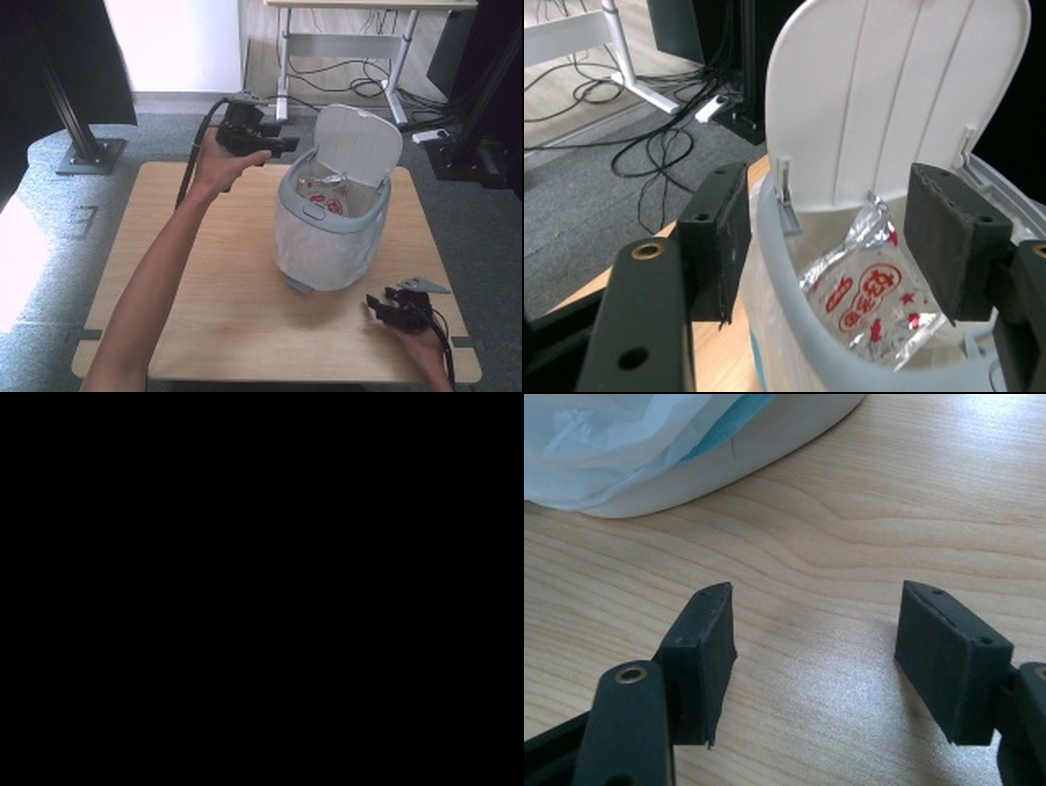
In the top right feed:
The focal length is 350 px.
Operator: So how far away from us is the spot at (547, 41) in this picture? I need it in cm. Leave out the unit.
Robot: 152
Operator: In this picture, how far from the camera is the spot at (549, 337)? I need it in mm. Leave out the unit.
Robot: 69
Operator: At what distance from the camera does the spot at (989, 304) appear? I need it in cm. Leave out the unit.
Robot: 8
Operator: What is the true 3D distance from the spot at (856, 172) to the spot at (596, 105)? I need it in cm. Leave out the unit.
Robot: 185
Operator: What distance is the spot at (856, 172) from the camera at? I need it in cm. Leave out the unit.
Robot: 24
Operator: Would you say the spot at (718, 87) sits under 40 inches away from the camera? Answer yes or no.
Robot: no
